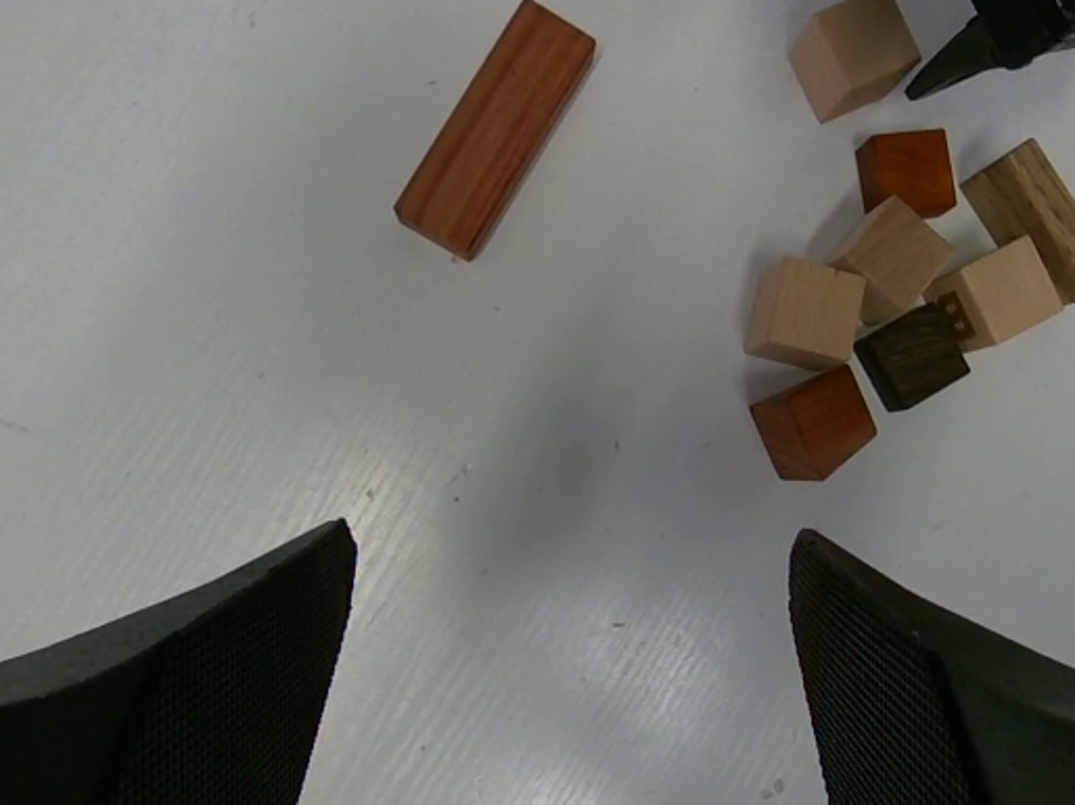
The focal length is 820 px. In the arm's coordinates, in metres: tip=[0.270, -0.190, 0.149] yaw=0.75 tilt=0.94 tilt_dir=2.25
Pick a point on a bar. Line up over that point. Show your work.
Bar: pixel (494, 126)
Going straight down, the gripper lands at: (549, 518)
Offset right in the picture ≈ -0.021 m
Offset up in the picture ≈ 0.134 m
Picture right, in the arm's axes = (cos(yaw), sin(yaw)) = (cos(0.75), sin(0.75)) = (0.732, 0.682)
Picture up, in the arm's axes = (-sin(yaw), cos(yaw)) = (-0.682, 0.732)
Move = offset right × picture right + offset up × picture up = -0.021 × (0.732, 0.682) + 0.134 × (-0.682, 0.732) = (-0.107, 0.084) m
Target = tip + move = (0.270, -0.190) + (-0.107, 0.084) = (0.163, -0.106) m
Length of the move = √((-0.107)² + 0.084²) = 0.136 m
Already lined up (within 0.02 m)? 0.136 ≥ 0.02, so no
